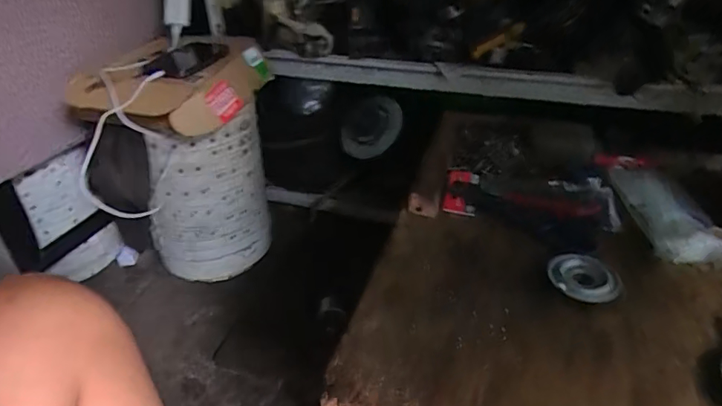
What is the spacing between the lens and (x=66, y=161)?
0.850m

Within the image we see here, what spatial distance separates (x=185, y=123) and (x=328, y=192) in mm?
478

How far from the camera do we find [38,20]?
2.353 ft

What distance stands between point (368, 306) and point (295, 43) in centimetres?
61.8

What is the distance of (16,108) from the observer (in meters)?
0.736

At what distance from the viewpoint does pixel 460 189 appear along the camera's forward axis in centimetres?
69.1

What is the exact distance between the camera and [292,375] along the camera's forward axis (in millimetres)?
805

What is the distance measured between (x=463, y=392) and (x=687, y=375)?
208mm

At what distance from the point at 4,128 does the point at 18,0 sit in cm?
19.6

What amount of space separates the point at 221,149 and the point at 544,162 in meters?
0.535

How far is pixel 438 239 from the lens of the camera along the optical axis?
0.619 m

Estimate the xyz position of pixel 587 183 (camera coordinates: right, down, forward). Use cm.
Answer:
(32.1, -2.8, 67.1)

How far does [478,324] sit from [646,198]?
362 mm

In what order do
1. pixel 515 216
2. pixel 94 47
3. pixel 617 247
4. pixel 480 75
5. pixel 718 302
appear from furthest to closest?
pixel 480 75
pixel 94 47
pixel 515 216
pixel 617 247
pixel 718 302

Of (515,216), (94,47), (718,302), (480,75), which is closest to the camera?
(718,302)

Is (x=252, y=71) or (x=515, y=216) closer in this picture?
(x=515, y=216)

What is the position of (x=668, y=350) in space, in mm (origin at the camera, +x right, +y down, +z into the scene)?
(297, 142, 456)

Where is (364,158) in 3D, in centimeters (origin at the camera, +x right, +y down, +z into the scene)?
(0.7, -9.8, 104.4)

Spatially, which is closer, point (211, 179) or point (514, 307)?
point (514, 307)

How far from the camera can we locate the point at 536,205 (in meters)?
0.653

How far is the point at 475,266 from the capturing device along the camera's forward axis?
0.569 m

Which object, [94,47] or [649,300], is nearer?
[649,300]

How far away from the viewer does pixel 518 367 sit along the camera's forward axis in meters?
0.449
